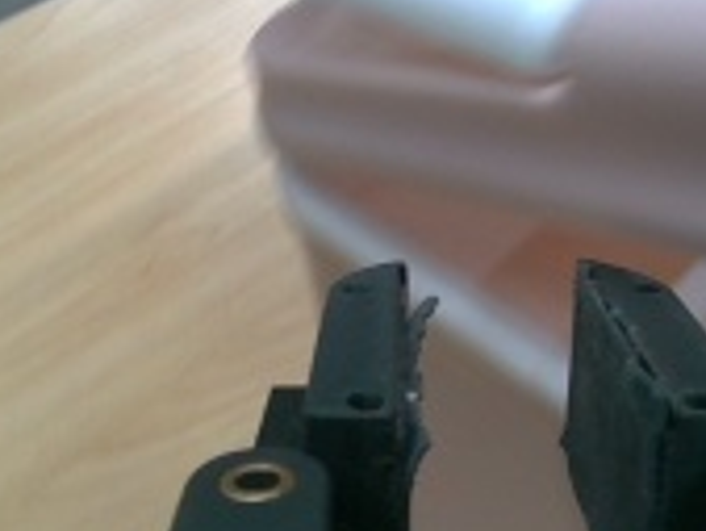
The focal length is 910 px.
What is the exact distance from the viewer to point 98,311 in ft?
1.047

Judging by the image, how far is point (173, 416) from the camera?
0.948 feet

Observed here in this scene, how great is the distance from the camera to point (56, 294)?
12.86 inches

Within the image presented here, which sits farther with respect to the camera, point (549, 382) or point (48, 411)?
point (48, 411)

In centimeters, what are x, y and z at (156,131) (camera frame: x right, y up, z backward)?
(-8.1, 5.5, -38.2)

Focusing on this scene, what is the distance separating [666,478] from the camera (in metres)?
0.075

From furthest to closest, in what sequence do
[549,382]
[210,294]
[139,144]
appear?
[139,144] > [210,294] > [549,382]

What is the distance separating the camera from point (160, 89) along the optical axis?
400 millimetres

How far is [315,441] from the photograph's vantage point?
77 millimetres

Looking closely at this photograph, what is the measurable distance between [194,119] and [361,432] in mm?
325

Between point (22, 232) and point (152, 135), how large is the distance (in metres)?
0.066

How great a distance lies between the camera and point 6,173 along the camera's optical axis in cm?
37.2

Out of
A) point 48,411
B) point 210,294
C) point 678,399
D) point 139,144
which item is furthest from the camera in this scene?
point 139,144

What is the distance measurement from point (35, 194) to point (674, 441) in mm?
327

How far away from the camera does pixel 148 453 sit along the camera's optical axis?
0.920 ft

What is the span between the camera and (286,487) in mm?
70

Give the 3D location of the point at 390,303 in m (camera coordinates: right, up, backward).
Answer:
(0.004, -0.004, -0.099)

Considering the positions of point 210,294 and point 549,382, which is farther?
point 210,294

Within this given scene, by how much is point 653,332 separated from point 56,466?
0.767 feet

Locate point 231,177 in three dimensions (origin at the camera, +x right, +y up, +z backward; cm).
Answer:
(-4.7, 3.4, -36.0)

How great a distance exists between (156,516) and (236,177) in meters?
0.143

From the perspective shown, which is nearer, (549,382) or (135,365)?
(549,382)

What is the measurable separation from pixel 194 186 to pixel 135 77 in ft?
0.259
